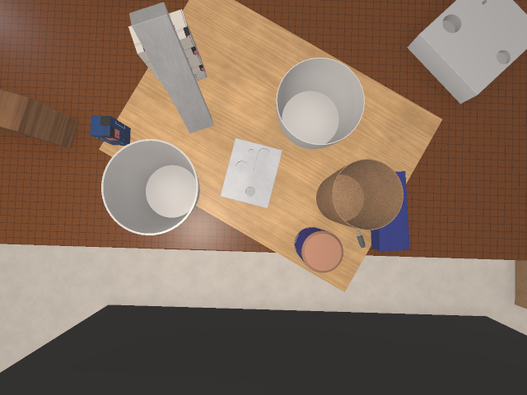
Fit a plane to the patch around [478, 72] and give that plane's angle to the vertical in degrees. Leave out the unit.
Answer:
90
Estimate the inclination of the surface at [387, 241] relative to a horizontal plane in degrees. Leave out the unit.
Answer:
0
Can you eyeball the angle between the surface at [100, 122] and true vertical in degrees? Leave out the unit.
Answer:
90
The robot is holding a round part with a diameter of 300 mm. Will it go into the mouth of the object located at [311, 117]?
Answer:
no
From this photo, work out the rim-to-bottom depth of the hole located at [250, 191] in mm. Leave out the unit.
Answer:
8
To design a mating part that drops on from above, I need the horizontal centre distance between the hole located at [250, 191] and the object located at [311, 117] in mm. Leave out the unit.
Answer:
184
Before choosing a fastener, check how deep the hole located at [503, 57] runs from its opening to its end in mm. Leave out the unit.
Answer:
9
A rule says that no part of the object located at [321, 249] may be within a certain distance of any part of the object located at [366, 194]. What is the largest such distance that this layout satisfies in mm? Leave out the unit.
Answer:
21
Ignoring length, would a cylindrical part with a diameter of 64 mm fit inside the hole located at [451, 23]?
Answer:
no
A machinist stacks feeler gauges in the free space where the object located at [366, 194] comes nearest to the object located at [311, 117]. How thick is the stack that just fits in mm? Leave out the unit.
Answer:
42
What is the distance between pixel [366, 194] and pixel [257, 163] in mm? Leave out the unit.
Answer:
215
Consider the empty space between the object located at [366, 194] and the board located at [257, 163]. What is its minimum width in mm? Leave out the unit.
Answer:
84
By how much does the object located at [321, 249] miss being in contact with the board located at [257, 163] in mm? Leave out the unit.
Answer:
76
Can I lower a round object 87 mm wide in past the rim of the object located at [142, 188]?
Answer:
yes
